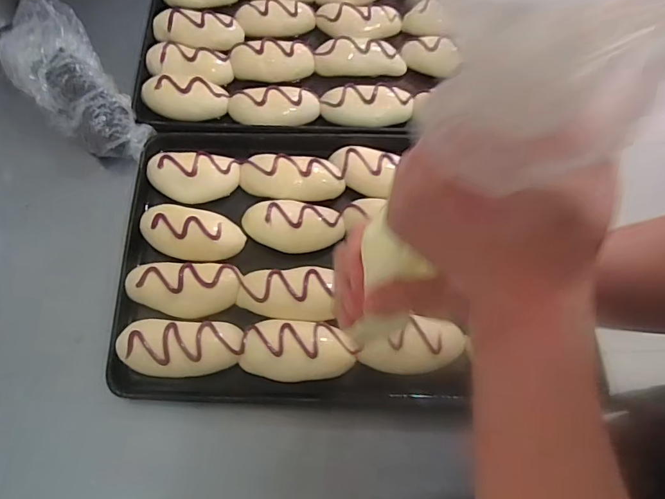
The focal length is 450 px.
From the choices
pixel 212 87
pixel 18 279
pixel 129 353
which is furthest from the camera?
pixel 212 87

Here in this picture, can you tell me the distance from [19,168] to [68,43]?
0.210 meters

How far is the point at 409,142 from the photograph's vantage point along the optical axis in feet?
2.406

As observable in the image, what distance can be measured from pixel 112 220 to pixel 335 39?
0.475 metres

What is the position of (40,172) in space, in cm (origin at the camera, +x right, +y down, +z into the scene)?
(-46.9, -12.5, 67.0)

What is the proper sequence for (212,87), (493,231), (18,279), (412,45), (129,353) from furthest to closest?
(412,45) → (212,87) → (18,279) → (129,353) → (493,231)

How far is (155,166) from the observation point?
0.635 meters

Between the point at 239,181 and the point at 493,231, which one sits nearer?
the point at 493,231

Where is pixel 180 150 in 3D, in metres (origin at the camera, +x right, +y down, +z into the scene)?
(-0.236, -0.151, 0.676)

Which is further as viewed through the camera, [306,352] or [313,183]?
[313,183]

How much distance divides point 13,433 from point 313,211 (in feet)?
1.666

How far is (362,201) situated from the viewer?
661 mm

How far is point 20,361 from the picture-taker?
57.5 cm

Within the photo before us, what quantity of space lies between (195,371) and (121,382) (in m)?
0.091

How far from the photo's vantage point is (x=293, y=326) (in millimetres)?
545

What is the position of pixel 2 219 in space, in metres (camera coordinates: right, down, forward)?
(-0.507, -0.047, 0.626)

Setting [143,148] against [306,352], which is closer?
[306,352]

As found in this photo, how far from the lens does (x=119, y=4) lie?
87.6 centimetres

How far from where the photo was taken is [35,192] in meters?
0.655

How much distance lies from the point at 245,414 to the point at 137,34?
79.2 centimetres

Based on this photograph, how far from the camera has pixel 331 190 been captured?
26.38 inches

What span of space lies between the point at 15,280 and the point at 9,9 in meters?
0.504

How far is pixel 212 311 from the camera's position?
56.2cm
